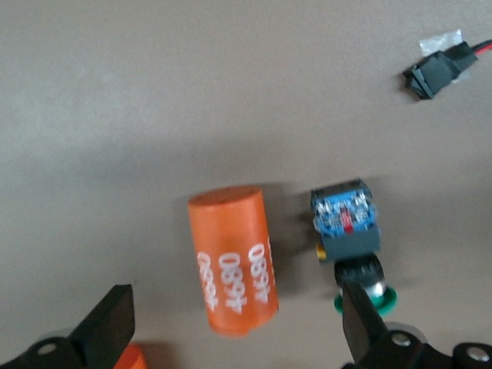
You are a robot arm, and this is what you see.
- If this photo were cut into a left photo and a right photo, which one, right or left, would the black connector mostly be missing from?
- Left.
- Would pulling the orange cylinder located at (x=228, y=216) toward the black connector mean dragging it to the right in the image?
- Yes.
- Measuring in pixels up from the bottom edge of the photo, is the black connector at a greater height than the orange cylinder located at (x=228, y=216)?
- Yes.
